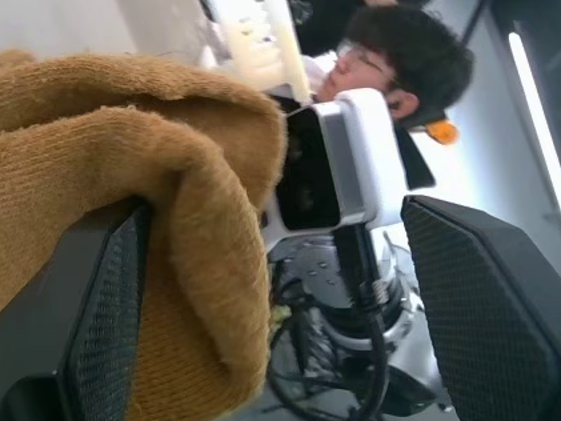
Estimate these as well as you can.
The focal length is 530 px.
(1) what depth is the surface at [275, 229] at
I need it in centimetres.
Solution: 20.2 cm.
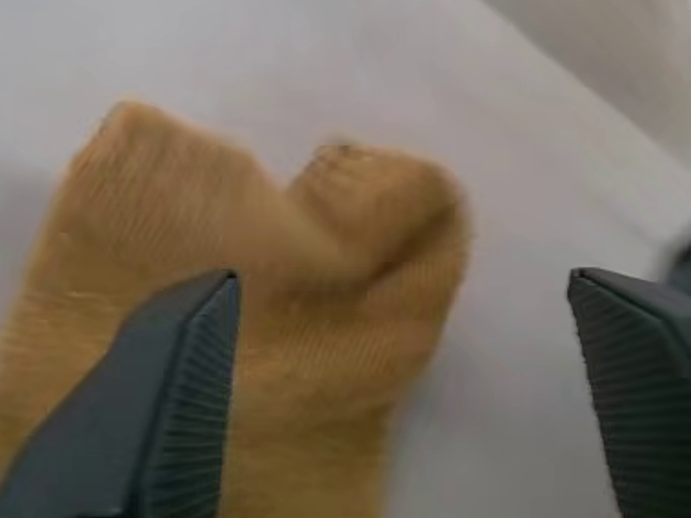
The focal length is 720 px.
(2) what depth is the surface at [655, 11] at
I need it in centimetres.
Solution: 45.0 cm.
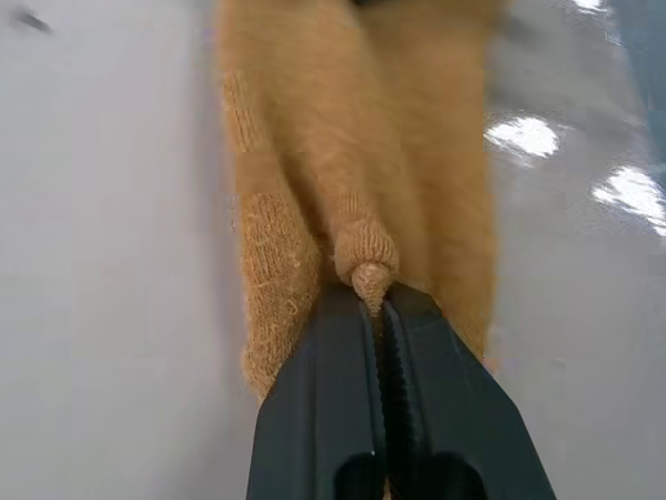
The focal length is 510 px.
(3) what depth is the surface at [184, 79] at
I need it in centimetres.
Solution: 11.7 cm.
